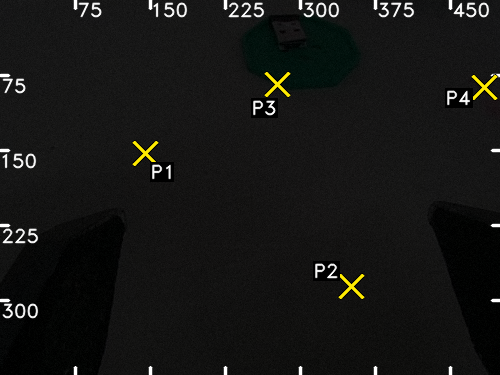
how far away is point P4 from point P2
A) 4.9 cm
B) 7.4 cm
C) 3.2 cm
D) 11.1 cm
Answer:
D) 11.1 cm
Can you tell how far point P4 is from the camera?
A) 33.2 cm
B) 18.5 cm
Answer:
B) 18.5 cm
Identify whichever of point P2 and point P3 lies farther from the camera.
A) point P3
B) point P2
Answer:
A) point P3
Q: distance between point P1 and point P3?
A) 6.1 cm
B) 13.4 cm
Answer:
A) 6.1 cm
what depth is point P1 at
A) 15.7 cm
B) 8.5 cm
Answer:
A) 15.7 cm
